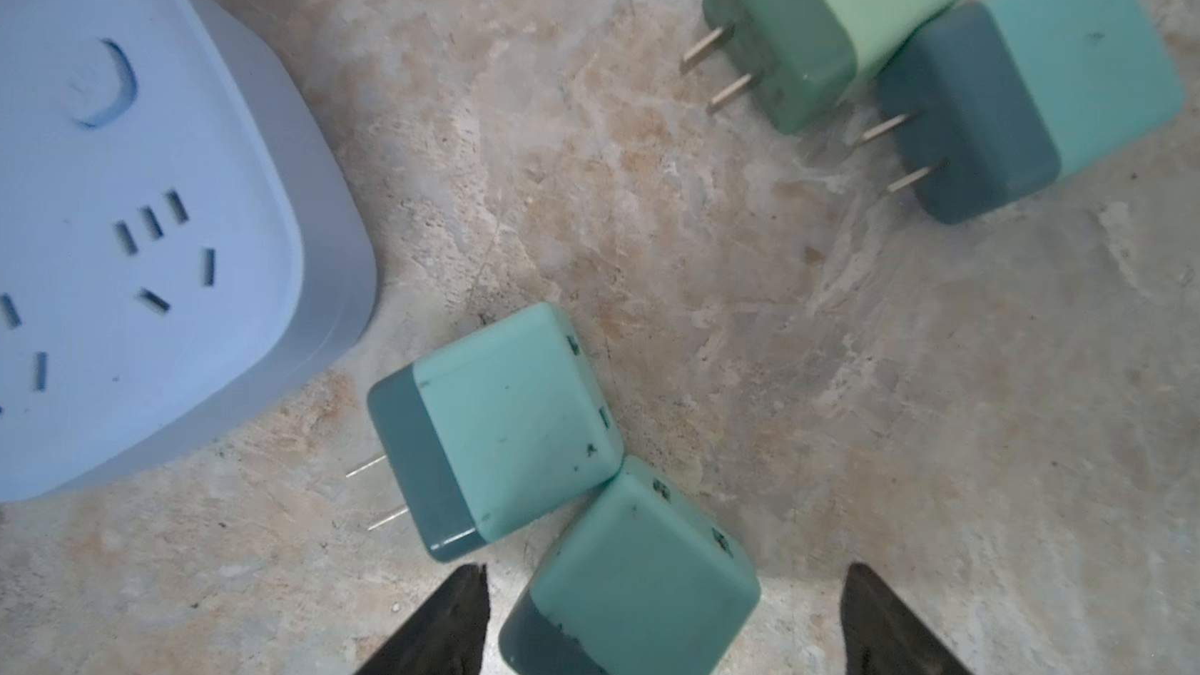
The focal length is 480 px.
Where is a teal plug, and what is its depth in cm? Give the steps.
Location: (494, 424)
Edges: (435, 352), (519, 527)
Size in pixels = sqrt((519 - 435)**2 + (527 - 352)**2) = 194 px
Actual size ~ 4.0 cm
Depth = focal length * actual size / size in pixels = 480 * 4.0 / 194 = 9.9 cm
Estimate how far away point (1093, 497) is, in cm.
12.4
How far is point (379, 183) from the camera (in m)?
0.133
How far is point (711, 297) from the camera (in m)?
0.129
